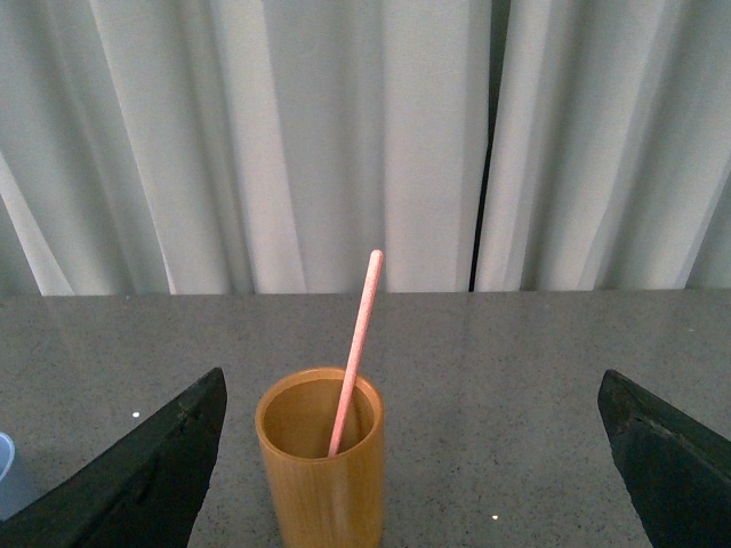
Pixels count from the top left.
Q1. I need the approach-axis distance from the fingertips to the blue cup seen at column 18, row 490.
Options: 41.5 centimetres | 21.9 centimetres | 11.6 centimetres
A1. 11.6 centimetres

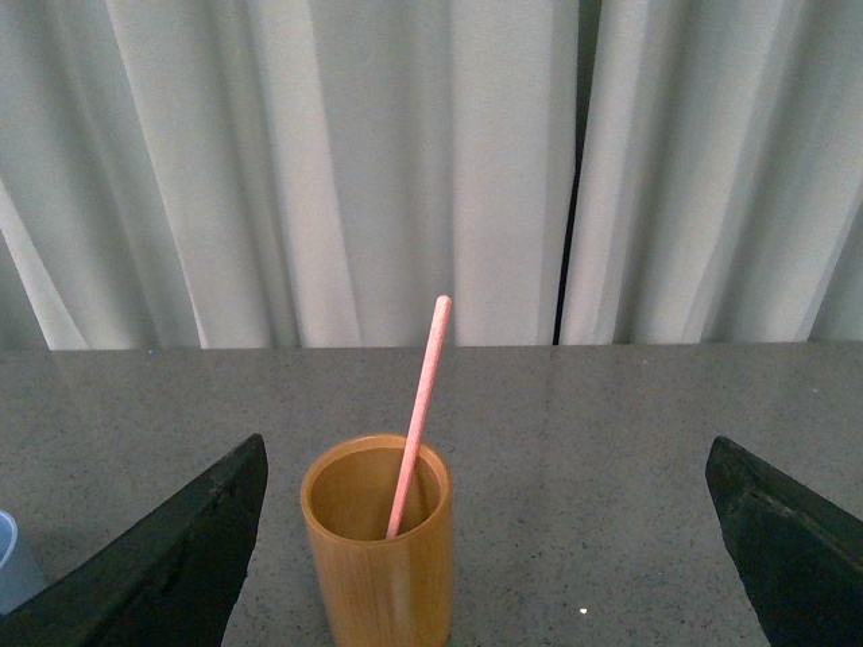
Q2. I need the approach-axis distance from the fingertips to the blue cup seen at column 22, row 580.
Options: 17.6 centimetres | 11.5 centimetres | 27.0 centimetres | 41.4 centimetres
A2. 11.5 centimetres

